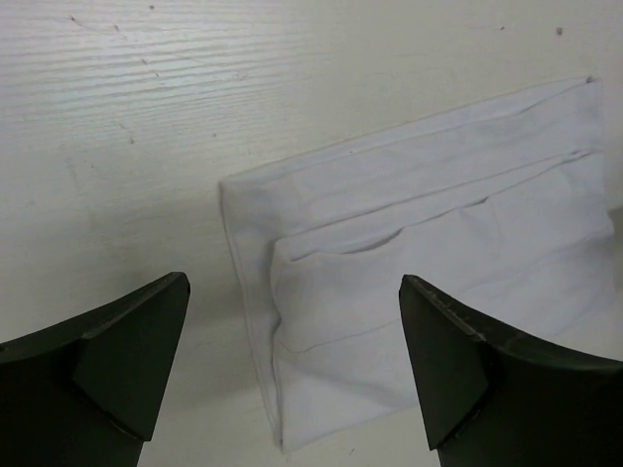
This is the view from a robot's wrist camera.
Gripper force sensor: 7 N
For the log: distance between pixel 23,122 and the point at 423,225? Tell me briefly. It's about 24.0 cm.
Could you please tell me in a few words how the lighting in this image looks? Dim and rather flat
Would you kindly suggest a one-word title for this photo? Cloth
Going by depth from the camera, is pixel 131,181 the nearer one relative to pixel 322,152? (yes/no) yes
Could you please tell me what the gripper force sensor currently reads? It reads 7 N.
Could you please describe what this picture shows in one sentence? A folded white cloth lies on a pale, slightly marked surface, with two dark gripper fingers reaching in from the bottom of the view.
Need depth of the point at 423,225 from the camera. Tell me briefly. Somewhere near 27.5 cm.
